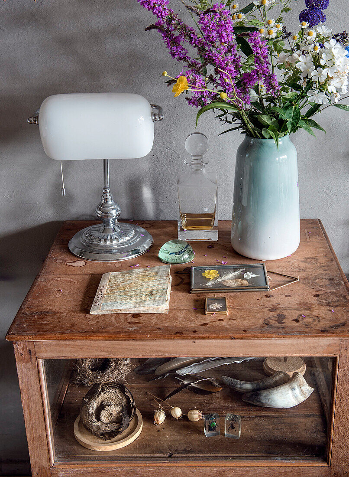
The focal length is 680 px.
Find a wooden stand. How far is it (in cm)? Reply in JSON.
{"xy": [111, 442], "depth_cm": 147.0}
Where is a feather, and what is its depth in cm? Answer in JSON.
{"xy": [211, 364], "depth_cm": 145.2}
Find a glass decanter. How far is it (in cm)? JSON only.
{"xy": [197, 194], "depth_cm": 163.9}
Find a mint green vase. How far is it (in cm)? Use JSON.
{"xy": [266, 200], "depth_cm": 149.5}
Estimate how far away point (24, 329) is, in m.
1.355
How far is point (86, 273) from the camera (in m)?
1.535
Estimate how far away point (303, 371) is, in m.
1.423
